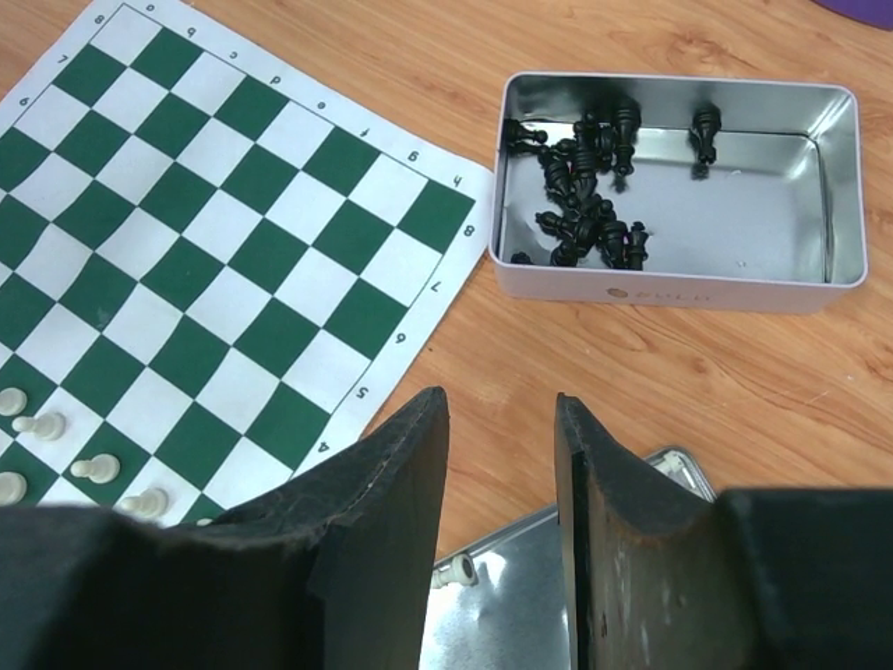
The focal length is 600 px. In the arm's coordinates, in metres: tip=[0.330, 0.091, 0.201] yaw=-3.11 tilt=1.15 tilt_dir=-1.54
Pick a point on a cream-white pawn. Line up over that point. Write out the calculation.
Cream-white pawn: pixel (99, 468)
Where the gripper would land: (519, 456)
Offset right in the picture ≈ -0.232 m
Offset up in the picture ≈ -0.007 m
Picture right, in the arm's axes = (cos(yaw), sin(yaw)) = (cos(-3.11), sin(-3.11)) = (-1.000, -0.032)
Picture up, in the arm's axes = (-sin(yaw), cos(yaw)) = (0.032, -1.000)
Move = offset right × picture right + offset up × picture up = -0.232 × (-1.000, -0.032) + (-0.007) × (0.032, -1.000) = (0.232, 0.014) m
Target = tip + move = (0.330, 0.091) + (0.232, 0.014) = (0.562, 0.105) m
Distance to move = √(0.232² + 0.014²) = 0.232 m
Lined up before the move (within 0.02 m)? 0.232 ≥ 0.02, so no
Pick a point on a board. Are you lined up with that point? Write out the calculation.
Board: pixel (209, 237)
Where the gripper would land: (519, 456)
Offset right in the picture ≈ -0.189 m
Offset up in the picture ≈ 0.131 m
Picture right, in the arm's axes = (cos(yaw), sin(yaw)) = (cos(-3.11), sin(-3.11)) = (-1.000, -0.032)
Picture up, in the arm's axes = (-sin(yaw), cos(yaw)) = (0.032, -1.000)
Move = offset right × picture right + offset up × picture up = -0.189 × (-1.000, -0.032) + 0.131 × (0.032, -1.000) = (0.193, -0.125) m
Target = tip + move = (0.330, 0.091) + (0.193, -0.125) = (0.523, -0.034) m
Distance to move = √(0.193² + (-0.125)²) = 0.230 m
Lined up (within 0.02 m)? 0.230 ≥ 0.02, so no
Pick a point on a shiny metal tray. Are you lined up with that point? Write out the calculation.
Shiny metal tray: pixel (497, 617)
Where the gripper would land: (519, 456)
Offset right in the picture ≈ -0.012 m
Offset up in the picture ≈ -0.082 m
Picture right, in the arm's axes = (cos(yaw), sin(yaw)) = (cos(-3.11), sin(-3.11)) = (-1.000, -0.032)
Picture up, in the arm's axes = (-sin(yaw), cos(yaw)) = (0.032, -1.000)
Move = offset right × picture right + offset up × picture up = -0.012 × (-1.000, -0.032) + (-0.082) × (0.032, -1.000) = (0.009, 0.082) m
Target = tip + move = (0.330, 0.091) + (0.009, 0.082) = (0.339, 0.173) m
Distance to move = √(0.009² + 0.082²) = 0.082 m
Lined up (within 0.02 m)? 0.082 ≥ 0.02, so no
